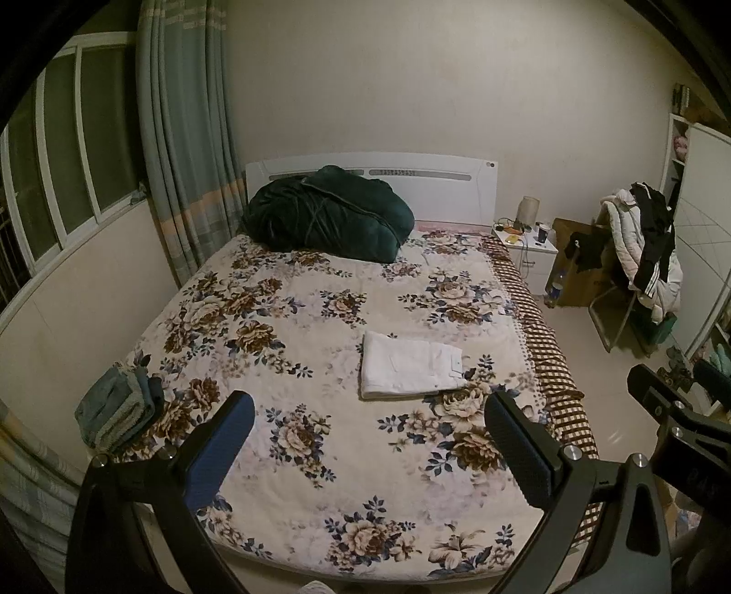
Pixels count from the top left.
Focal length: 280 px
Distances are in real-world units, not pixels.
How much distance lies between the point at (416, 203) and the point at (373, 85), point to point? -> 81.3 centimetres
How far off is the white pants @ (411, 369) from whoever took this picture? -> 78.4 centimetres
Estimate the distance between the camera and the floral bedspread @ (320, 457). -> 58.4 centimetres
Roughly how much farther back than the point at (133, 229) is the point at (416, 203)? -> 66.7 centimetres
